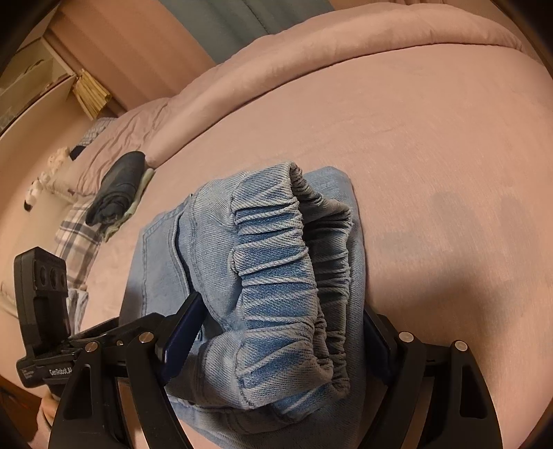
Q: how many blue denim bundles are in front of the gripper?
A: just one
Q: Need depth of the stacked clothes at (116, 187) from the camera. Reply in plain English.
A: In camera coordinates, the stacked clothes at (116, 187) have a depth of 17.3 inches.
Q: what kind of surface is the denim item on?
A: a pink, fabric-covered surface, like a bed
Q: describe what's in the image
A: A black gripper is around a bundled piece of blue denim on a pink fabric surface, with dark folded cloth and plaid fabric in the background on the left.
